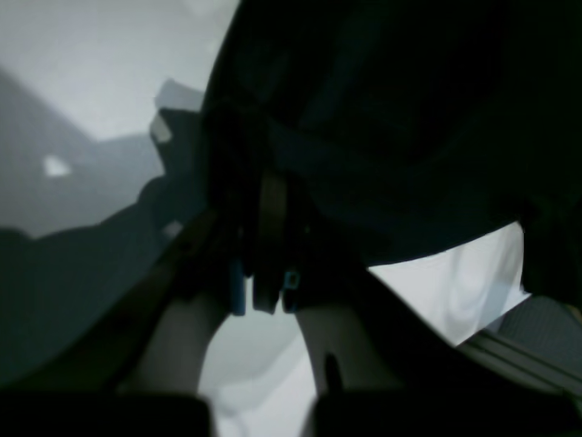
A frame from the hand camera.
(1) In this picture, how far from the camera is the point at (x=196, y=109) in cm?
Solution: 11.9
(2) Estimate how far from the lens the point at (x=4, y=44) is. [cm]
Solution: 8.3
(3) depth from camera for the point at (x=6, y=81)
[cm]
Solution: 8.5
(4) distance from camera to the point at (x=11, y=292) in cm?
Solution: 9.7
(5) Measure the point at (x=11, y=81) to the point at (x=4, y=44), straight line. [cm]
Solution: 1.0
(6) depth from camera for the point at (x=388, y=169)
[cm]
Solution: 19.1
